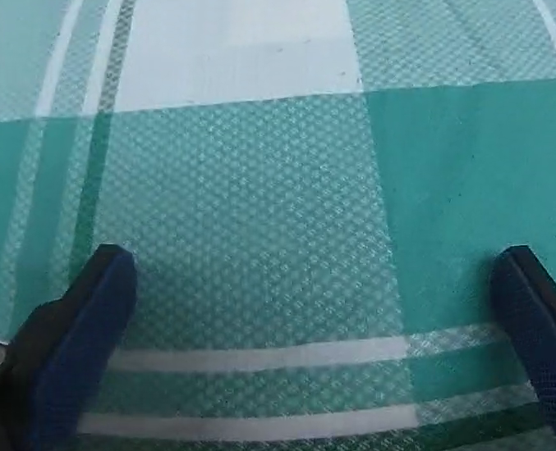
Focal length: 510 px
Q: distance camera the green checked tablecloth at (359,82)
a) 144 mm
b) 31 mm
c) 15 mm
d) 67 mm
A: a) 144 mm
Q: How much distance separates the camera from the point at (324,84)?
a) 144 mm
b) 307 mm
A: a) 144 mm
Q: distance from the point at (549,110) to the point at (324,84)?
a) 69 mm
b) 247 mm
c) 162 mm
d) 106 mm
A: a) 69 mm
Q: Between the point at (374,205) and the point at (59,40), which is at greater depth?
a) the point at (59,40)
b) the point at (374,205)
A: a) the point at (59,40)
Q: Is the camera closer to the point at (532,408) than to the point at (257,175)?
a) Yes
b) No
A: a) Yes
